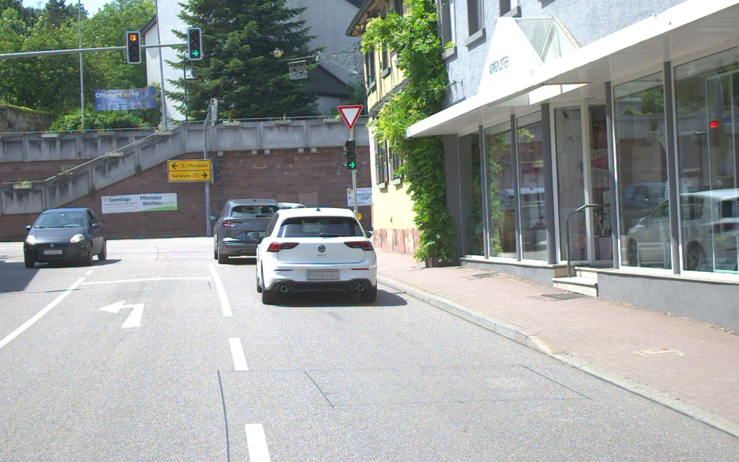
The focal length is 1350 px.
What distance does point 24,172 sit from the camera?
65291 mm

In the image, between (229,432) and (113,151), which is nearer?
(229,432)

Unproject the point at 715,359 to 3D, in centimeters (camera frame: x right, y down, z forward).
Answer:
(310, 115, 1208)

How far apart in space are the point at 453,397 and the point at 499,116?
11.7 m

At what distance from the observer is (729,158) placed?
49.8 feet

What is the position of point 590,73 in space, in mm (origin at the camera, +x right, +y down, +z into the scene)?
(2606, -1845, 15833)

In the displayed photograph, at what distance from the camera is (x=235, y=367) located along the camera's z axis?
1267 centimetres

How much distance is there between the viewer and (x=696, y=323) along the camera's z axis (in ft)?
47.6

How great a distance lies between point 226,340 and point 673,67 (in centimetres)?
600

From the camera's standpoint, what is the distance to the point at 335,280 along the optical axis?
19554mm

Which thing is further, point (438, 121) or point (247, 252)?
point (247, 252)

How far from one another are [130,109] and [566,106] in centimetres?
5264

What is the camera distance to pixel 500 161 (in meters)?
24.2

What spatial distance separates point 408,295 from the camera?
866 inches

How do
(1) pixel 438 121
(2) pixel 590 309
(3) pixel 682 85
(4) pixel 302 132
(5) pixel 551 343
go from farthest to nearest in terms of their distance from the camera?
(4) pixel 302 132 > (1) pixel 438 121 > (2) pixel 590 309 > (3) pixel 682 85 > (5) pixel 551 343

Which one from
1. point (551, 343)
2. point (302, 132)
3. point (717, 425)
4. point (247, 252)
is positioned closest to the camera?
point (717, 425)

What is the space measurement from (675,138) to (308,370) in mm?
7482

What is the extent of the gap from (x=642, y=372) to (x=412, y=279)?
12598 mm

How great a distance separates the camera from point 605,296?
18.0m

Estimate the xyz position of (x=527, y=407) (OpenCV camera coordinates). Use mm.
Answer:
(1189, 1318, 10116)

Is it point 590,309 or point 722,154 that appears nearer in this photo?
point 722,154

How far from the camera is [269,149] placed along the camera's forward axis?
63.7 meters

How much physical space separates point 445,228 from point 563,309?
9667mm
